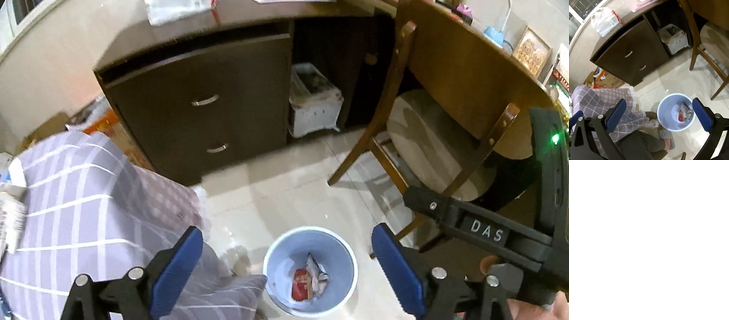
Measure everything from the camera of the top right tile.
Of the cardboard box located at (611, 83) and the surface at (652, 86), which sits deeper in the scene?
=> cardboard box located at (611, 83)
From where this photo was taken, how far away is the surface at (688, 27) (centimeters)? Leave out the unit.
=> 59.4
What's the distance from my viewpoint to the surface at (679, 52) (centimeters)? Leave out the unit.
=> 86.1
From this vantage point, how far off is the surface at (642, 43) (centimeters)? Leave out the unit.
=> 61.2
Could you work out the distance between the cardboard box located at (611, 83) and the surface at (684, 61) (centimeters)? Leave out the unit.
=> 99.1
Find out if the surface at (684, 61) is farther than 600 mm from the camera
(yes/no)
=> Yes
